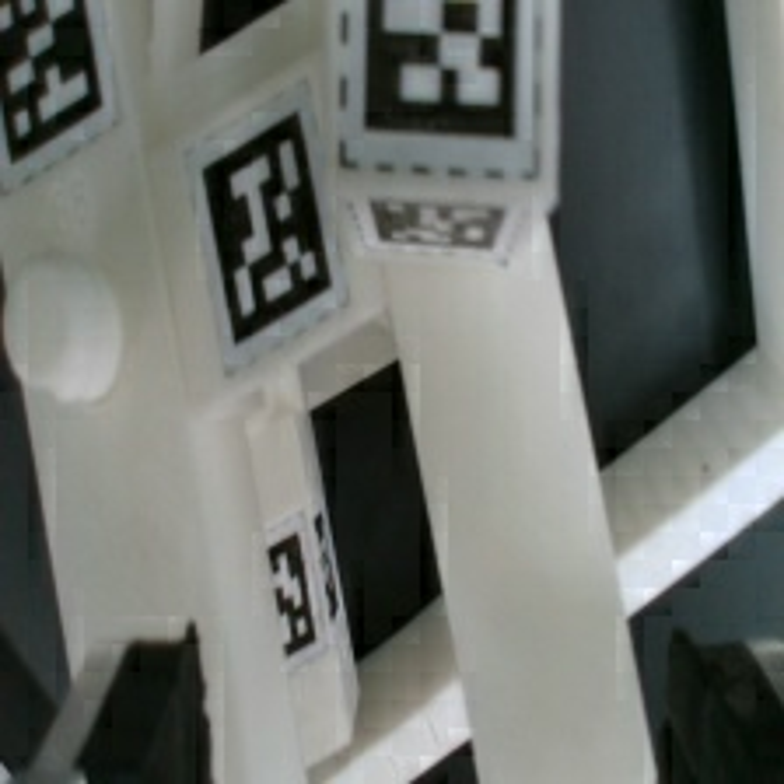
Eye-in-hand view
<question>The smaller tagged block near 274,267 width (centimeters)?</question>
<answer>2.3 cm.</answer>
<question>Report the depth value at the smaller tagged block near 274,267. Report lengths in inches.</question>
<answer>4.1 in.</answer>
